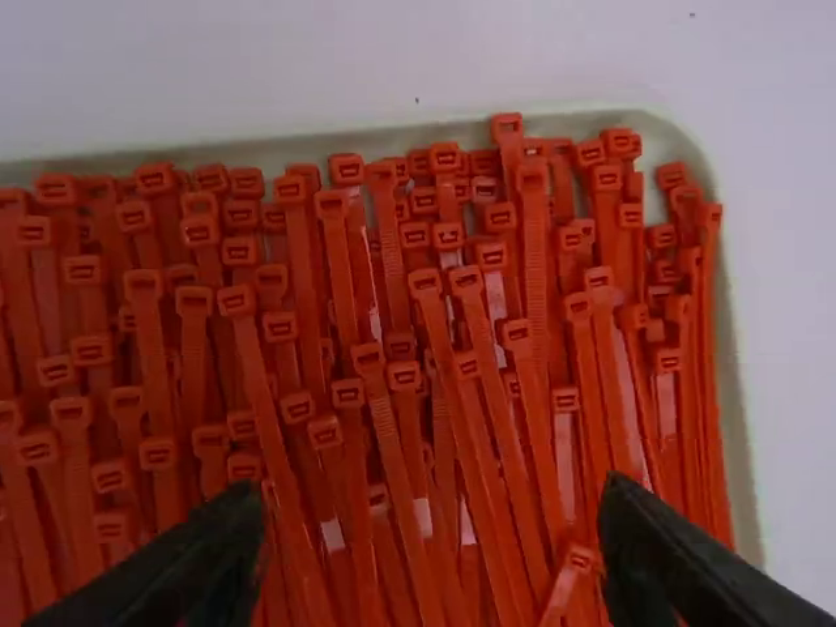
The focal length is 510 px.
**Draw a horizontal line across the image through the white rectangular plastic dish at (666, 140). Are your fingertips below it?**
Yes

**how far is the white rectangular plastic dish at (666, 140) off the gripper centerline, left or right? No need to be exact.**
Right 80 millimeters

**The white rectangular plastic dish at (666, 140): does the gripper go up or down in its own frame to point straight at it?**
Up

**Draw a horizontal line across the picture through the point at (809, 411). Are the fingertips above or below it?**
Below

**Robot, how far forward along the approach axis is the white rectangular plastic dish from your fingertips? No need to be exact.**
110 millimeters

